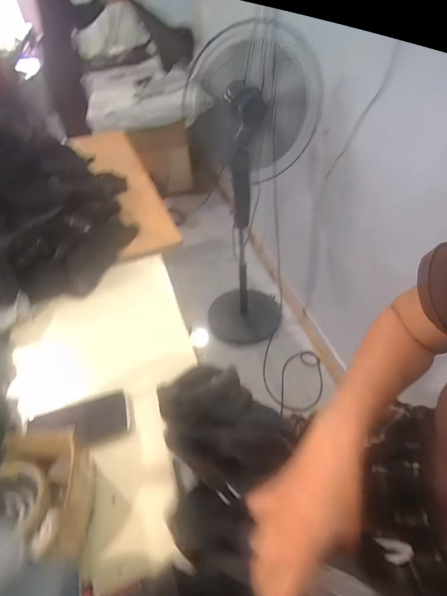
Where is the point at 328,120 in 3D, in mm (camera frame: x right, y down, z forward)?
(341, -578, 1063)

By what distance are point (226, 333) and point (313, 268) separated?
0.509 m

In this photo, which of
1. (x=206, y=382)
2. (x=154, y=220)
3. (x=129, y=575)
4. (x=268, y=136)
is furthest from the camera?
(x=268, y=136)

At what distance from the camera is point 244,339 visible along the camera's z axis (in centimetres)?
161.0

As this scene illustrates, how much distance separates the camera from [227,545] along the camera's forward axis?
1.093 feet

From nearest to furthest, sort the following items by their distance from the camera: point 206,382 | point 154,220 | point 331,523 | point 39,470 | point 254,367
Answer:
1. point 331,523
2. point 39,470
3. point 206,382
4. point 154,220
5. point 254,367

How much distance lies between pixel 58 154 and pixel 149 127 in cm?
134.7

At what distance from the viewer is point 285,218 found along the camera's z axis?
4.574ft

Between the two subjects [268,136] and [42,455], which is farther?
[268,136]

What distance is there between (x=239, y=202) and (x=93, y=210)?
1.871 ft

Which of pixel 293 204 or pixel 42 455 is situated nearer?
pixel 42 455

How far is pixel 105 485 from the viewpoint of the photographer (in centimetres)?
46.0

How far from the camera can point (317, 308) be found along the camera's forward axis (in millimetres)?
1565

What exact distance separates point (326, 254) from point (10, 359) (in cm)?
117.8

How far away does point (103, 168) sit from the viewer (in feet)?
4.708

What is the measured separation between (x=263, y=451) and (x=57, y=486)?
0.273 meters

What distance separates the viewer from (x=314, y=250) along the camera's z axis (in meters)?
1.393

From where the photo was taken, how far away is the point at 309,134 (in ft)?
3.453

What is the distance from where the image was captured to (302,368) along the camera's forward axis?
1.441 m

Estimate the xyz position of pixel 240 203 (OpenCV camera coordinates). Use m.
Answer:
(0.064, -0.359, 1.237)

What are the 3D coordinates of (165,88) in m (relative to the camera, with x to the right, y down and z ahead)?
(-0.359, -1.286, 2.010)

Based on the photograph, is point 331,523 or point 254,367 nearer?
point 331,523

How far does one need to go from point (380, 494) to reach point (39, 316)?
0.705 metres
